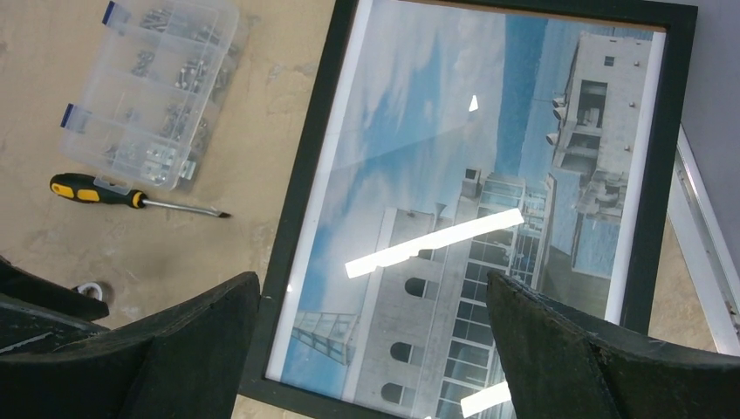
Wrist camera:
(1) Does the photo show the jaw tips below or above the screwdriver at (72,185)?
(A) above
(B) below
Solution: (B) below
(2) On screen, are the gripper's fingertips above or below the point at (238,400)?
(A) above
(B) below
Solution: (A) above
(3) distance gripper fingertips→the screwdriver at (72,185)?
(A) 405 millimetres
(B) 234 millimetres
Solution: (A) 405 millimetres
